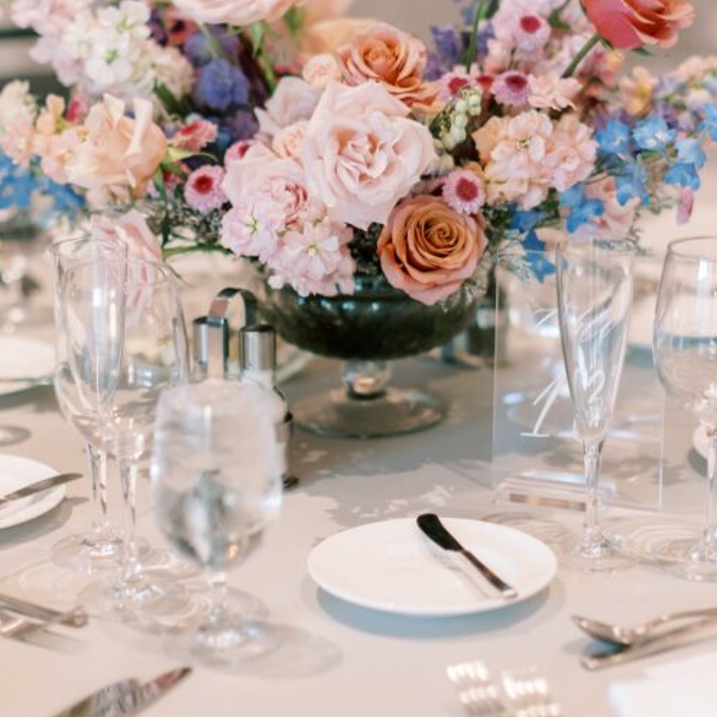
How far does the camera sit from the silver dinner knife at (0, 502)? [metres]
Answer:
1.81 metres.
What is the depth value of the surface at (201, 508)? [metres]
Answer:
1.56 metres.
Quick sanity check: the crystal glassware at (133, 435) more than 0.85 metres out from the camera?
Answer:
Yes.
